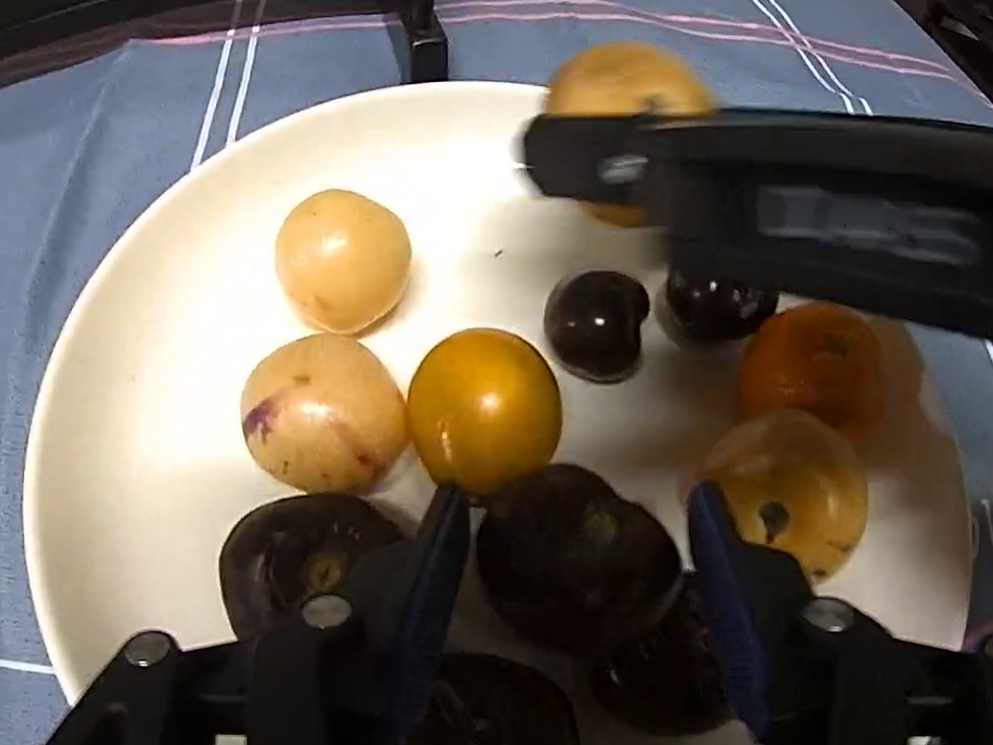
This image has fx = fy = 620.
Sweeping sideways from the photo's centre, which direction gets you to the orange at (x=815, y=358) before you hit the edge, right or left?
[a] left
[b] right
[b] right
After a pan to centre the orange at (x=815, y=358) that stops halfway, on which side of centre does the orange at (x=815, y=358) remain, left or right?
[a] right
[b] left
[a] right
